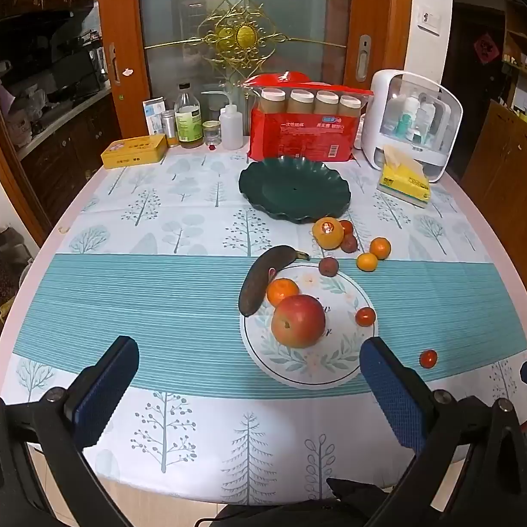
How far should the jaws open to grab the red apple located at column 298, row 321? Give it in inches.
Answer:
Roughly 2.6 in.
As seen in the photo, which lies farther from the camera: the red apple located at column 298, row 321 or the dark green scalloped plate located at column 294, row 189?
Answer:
The dark green scalloped plate is the farther one.
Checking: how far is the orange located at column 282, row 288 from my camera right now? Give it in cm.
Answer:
That's 35.8 cm.
